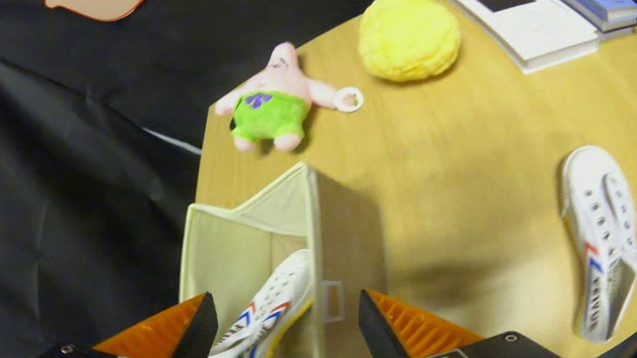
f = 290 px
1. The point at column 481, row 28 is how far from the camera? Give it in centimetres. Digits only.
38.7
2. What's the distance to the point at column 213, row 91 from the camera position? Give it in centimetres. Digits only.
80.9
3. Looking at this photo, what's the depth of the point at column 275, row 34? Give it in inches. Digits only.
25.0
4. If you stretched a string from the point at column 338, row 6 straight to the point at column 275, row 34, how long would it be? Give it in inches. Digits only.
7.1
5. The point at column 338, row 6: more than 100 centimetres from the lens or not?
No.
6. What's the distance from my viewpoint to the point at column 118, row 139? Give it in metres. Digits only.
0.703
